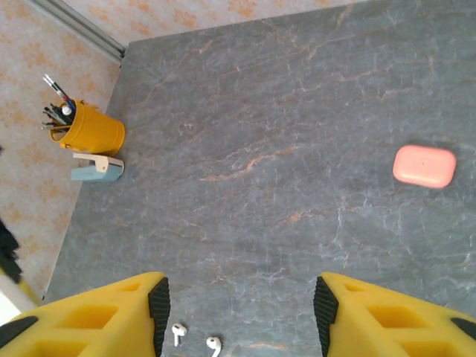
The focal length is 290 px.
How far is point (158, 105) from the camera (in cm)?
62.2
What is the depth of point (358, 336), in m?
0.061
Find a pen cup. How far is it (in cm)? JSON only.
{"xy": [89, 130], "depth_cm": 58.8}
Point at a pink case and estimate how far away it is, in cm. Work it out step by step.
Pixel: (424, 166)
Opposite edges: (421, 185), (427, 146)
Apparent span = sqrt((427 - 421)^2 + (185 - 146)^2) = 39 px
Real span: about 4.4 cm
Depth = focal length * real span / apparent span = 290 * 4.4 / 39 = 32.7 cm
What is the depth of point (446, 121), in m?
0.343
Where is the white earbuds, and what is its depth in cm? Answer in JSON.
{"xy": [177, 332], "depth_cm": 44.5}
